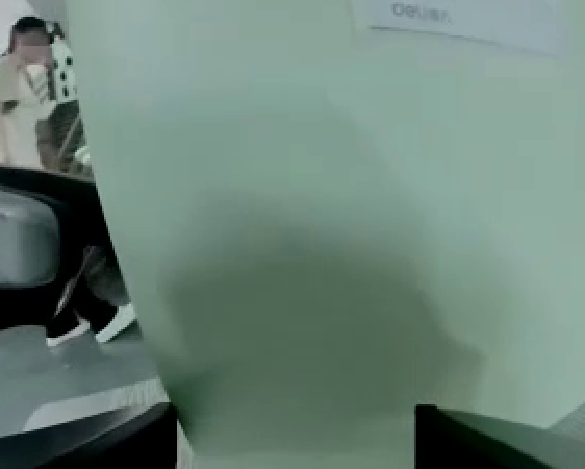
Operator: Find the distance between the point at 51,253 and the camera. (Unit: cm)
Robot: The point at 51,253 sits about 6.8cm away.
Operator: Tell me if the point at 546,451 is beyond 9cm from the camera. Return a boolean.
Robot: false
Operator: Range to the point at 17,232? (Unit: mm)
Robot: That's 62mm.
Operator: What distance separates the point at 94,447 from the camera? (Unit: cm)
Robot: That's 5.1cm.
